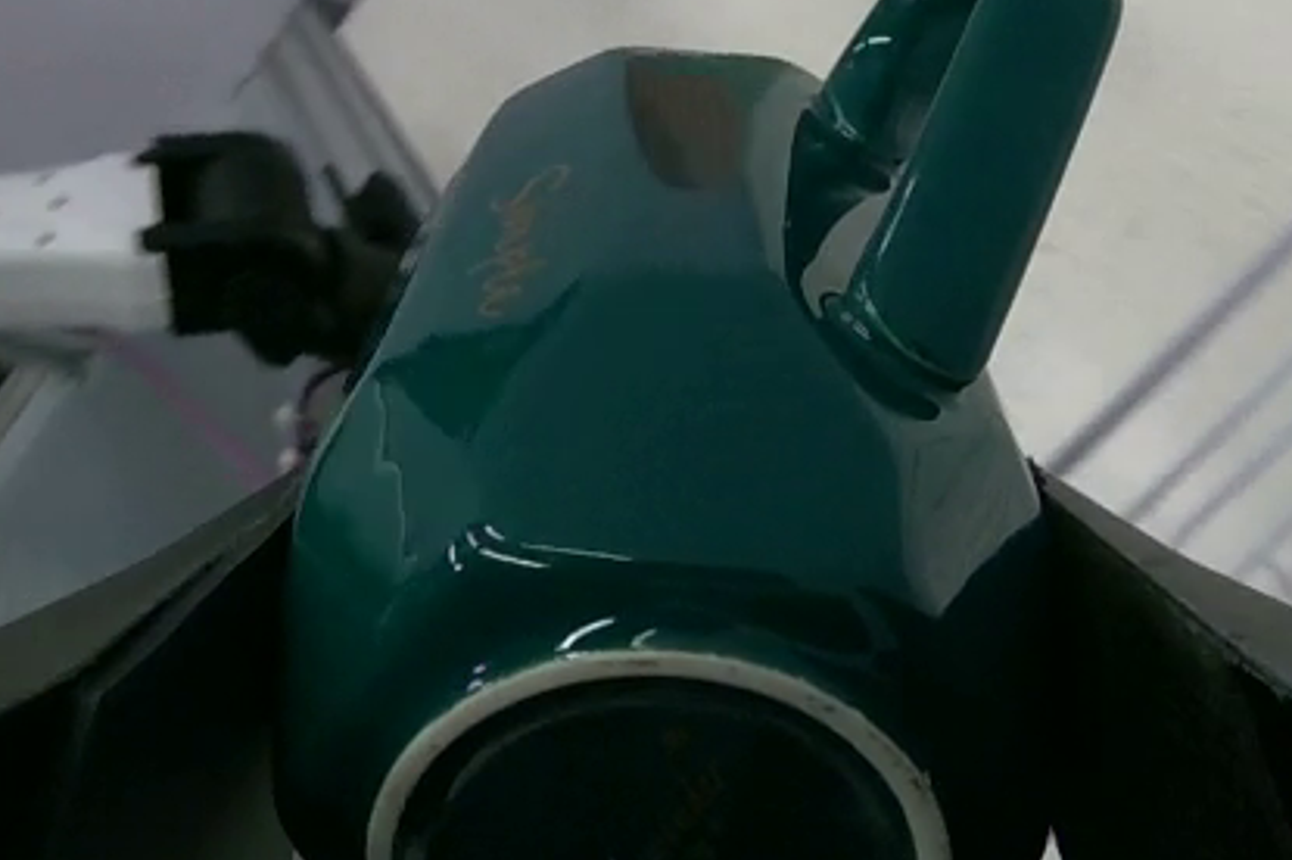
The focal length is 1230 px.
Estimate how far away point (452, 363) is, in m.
0.10
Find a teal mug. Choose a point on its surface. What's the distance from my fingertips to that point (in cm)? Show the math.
Where the fingertips would meet: at (667, 441), depth ≈ 14.9 cm
Teal mug: at (664, 571), depth ≈ 8.6 cm
Forward = object depth − fingertip depth = 8.6 − 14.9 = -6.3 cm
Right of the fingertips ≈ 0.0 cm
Down from the fingertips ≈ 0.1 cm
Total distance = √(forward² + right² + down²) = √((-6.3)² + 0.0² + 0.1²) = 6.3 cm
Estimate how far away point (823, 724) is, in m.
0.09
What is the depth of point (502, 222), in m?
0.12
